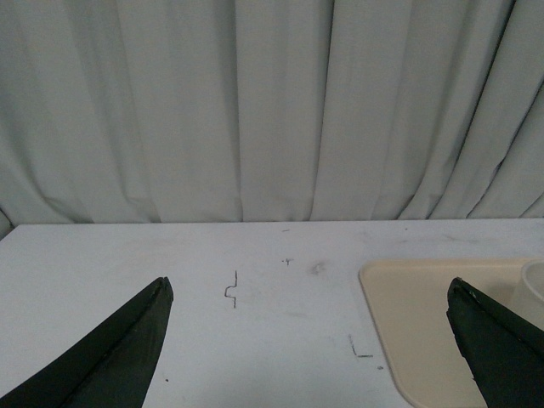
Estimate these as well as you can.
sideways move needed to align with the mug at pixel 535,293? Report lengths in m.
0.247 m right
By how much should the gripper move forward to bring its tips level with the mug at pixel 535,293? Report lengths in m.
0.163 m
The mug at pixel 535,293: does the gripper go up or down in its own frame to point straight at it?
down
